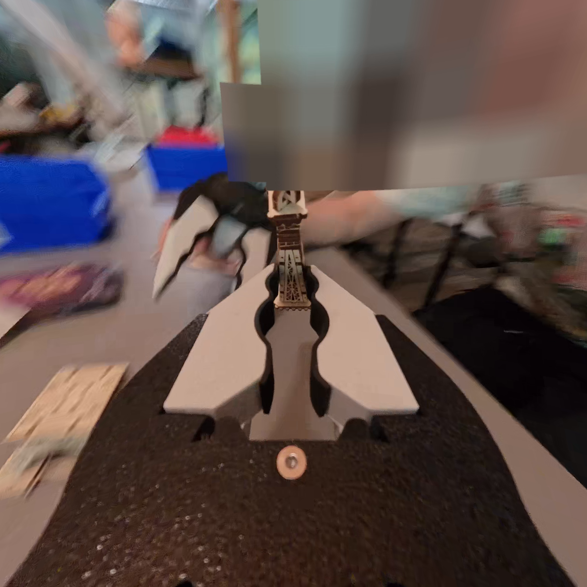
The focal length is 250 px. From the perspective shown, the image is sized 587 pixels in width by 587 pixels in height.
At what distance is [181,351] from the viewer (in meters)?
0.08

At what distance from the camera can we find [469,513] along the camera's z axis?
4.3 centimetres

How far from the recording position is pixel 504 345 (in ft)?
1.27

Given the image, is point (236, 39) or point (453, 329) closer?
point (453, 329)

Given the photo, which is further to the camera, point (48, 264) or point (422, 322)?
point (422, 322)

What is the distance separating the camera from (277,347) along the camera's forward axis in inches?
10.09

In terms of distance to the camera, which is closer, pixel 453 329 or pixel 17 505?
pixel 17 505

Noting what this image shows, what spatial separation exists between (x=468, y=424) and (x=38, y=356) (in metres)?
0.33

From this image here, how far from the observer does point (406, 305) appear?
1.54 m

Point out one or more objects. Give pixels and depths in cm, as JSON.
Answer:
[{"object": "wooden tower spire", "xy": [289, 254], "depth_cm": 12.3}, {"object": "grey table", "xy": [153, 333], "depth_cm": 26.3}]

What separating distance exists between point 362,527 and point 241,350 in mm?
53

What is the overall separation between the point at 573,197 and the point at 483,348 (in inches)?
9.04

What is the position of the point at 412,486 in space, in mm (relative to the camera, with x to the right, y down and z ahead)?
(23, 37, 47)

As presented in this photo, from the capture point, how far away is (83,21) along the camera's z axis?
3997mm

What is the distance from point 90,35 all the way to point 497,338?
681.1 cm

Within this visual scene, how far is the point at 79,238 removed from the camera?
404 millimetres

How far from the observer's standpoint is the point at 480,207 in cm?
36.0

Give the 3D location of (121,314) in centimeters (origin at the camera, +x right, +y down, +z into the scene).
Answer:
(-19.9, 2.4, 28.5)
